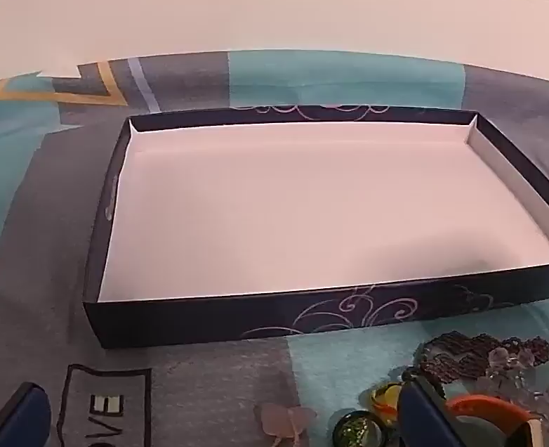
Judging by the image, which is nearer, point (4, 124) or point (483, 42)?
point (4, 124)

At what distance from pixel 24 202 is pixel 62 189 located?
0.096 feet

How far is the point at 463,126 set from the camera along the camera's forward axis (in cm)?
35.5

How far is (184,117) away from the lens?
31.4cm

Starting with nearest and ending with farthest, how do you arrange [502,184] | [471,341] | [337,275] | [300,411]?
[300,411], [471,341], [337,275], [502,184]

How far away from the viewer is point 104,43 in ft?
1.205

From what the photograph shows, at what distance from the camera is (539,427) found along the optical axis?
0.137 meters

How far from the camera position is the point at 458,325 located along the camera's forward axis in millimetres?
206

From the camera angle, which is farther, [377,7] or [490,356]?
[377,7]

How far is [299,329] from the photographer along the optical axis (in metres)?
0.194

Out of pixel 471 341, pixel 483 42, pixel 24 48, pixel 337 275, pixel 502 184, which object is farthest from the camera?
pixel 483 42

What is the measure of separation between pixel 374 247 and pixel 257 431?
129 mm

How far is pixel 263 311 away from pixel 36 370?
109 mm

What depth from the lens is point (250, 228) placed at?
253 millimetres

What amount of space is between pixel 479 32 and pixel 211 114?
323 mm

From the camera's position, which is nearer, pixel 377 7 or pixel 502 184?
pixel 502 184

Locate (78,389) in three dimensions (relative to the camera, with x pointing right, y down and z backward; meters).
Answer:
(-0.084, 0.072, -0.164)

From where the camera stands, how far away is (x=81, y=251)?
23.0cm

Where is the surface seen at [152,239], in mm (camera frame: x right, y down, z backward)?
(-70, 9, -241)

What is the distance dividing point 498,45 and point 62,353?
51.2 centimetres

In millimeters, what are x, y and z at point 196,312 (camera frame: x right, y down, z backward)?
(-32, 37, -175)

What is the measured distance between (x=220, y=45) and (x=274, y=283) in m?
0.269

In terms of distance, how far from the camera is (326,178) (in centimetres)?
29.8
